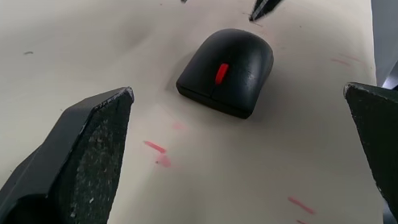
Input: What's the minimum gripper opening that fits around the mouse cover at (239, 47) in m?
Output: 0.059
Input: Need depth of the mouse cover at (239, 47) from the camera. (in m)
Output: 0.252
